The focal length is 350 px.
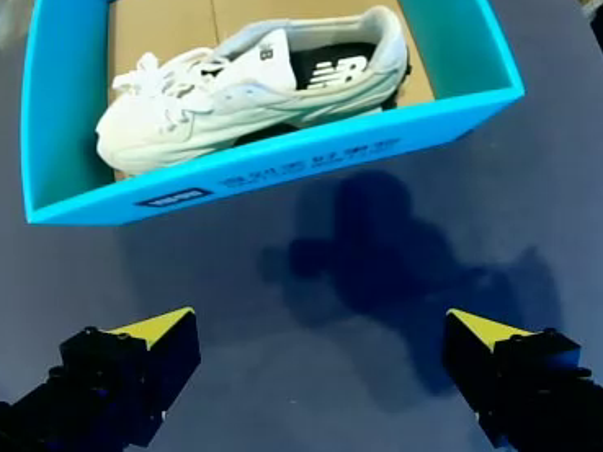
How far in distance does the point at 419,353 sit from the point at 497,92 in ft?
0.86

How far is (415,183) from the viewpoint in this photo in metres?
0.33

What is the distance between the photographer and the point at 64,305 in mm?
346

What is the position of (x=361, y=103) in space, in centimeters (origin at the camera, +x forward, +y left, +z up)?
(25.4, -4.7, 9.6)

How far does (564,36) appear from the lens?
0.31m

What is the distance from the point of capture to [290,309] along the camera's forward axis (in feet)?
1.09

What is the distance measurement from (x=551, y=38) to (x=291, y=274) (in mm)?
446

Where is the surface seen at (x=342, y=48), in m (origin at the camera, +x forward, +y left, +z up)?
(0.275, -0.035, 0.158)

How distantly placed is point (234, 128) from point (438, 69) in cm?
20.3

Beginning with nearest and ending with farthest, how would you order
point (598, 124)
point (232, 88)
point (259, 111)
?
point (232, 88) → point (259, 111) → point (598, 124)

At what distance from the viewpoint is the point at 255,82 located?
20.9 centimetres

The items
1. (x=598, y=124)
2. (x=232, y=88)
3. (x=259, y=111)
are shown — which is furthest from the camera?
(x=598, y=124)

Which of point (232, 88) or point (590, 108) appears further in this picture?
point (590, 108)

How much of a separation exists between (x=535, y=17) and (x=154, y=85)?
465 mm

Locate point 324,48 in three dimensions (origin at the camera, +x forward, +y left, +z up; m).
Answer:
(0.276, -0.019, 0.158)

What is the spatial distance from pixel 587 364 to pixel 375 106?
1.439 feet

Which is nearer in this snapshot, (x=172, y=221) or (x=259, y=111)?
(x=259, y=111)

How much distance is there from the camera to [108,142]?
27.0 cm

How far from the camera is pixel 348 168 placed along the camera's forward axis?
328mm

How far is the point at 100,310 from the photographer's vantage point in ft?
1.13

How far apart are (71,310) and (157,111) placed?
278 millimetres

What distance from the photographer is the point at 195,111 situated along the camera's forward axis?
234 millimetres
